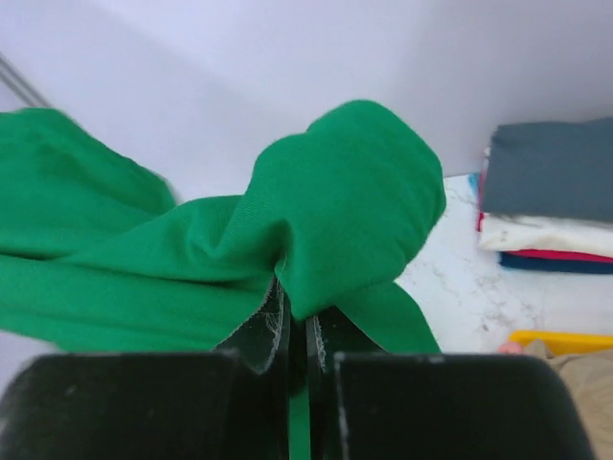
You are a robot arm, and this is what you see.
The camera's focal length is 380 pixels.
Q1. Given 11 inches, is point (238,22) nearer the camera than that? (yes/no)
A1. No

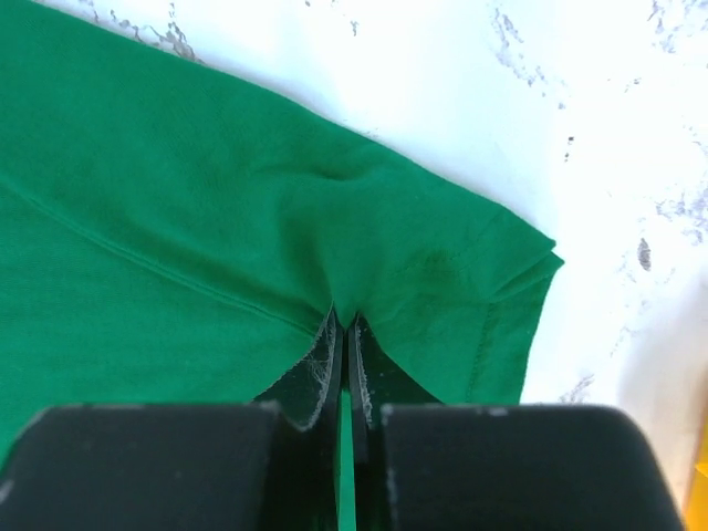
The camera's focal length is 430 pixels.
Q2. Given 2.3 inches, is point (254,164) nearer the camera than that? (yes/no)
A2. No

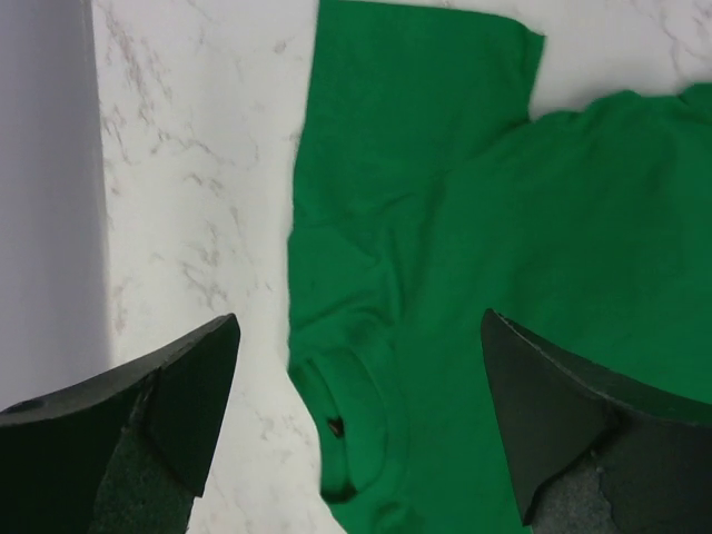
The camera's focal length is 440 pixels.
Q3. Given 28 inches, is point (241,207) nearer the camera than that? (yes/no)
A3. Yes

